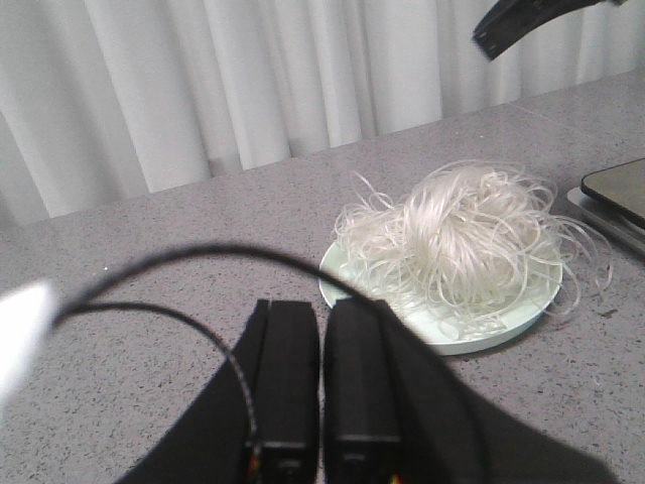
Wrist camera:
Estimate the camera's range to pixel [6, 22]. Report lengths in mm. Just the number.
577
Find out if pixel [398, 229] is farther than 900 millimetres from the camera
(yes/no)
no
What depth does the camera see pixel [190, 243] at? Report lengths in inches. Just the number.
21.6
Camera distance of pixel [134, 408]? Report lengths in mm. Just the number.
346
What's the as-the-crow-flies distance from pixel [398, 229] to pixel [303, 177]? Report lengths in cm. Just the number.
29.4
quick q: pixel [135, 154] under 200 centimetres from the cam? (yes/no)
yes
